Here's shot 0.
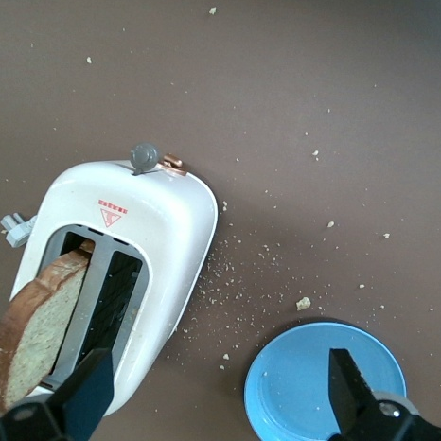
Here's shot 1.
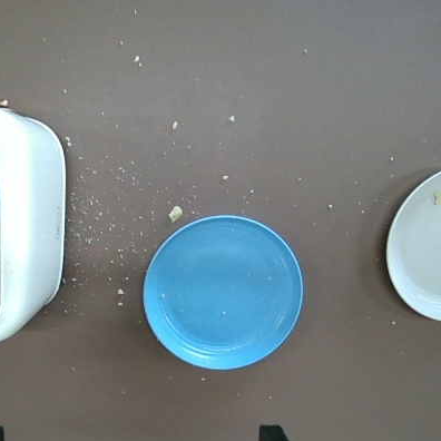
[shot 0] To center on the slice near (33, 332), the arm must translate left.
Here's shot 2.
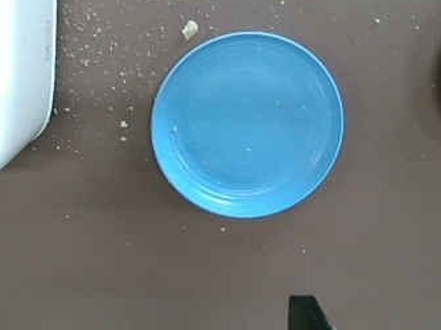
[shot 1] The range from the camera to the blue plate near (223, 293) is 555 mm.
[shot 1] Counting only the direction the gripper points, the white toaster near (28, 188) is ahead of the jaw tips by 233 mm.
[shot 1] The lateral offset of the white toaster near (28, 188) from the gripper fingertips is 109 mm to the left.
